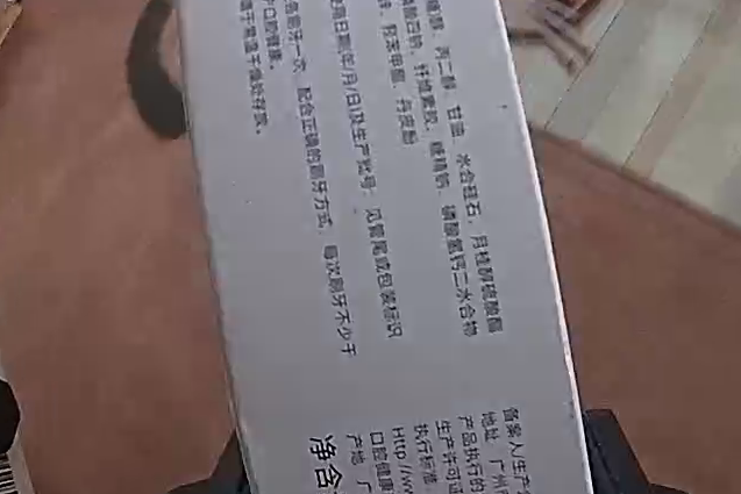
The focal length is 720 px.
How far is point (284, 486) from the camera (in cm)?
8.9
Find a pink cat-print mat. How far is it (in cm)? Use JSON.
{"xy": [724, 380], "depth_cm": 25.3}
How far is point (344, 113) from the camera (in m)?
0.092
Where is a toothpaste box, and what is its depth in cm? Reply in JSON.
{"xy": [386, 265], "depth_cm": 9.1}
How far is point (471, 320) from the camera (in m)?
0.091
